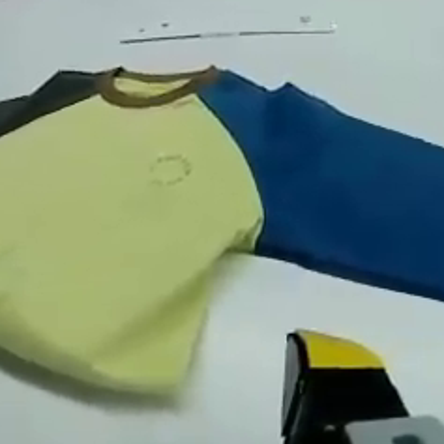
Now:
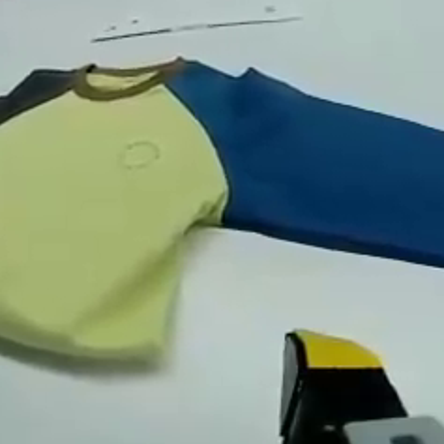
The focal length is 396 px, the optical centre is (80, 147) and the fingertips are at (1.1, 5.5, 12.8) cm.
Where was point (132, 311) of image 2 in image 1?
[155, 340]
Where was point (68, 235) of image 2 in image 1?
[91, 252]
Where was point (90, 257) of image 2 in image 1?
[115, 279]
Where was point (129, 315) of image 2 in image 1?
[152, 345]
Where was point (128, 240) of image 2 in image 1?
[155, 264]
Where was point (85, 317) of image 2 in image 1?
[105, 342]
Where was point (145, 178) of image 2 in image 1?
[174, 196]
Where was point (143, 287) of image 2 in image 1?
[168, 315]
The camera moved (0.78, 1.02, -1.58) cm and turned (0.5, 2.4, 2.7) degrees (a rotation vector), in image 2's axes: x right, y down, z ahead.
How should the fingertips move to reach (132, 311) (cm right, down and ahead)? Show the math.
Match in image 1: (155, 340)
Lens distortion: too large to triangulate
Depth ≈ 18.8 cm
Right of the camera ≈ 2.6 cm
Down from the camera ≈ 8.4 cm
Offset = (right, down, depth) - fingertips = (2.6, 8.4, 18.8) - (1.1, 5.5, 12.8) = (1.5, 2.9, 6.0) cm
Would the fingertips close on that exact spot? no
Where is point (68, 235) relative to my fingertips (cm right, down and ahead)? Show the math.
Match in image 1: (91, 252)
Lens distortion: too large to triangulate
Depth ≈ 25.0 cm
Right of the camera ≈ -0.8 cm
Down from the camera ≈ 5.7 cm
Offset = (right, down, depth) - fingertips = (-0.8, 5.7, 25.0) - (1.1, 5.5, 12.8) = (-1.9, 0.2, 12.2) cm
Would the fingertips close on that exact spot? no
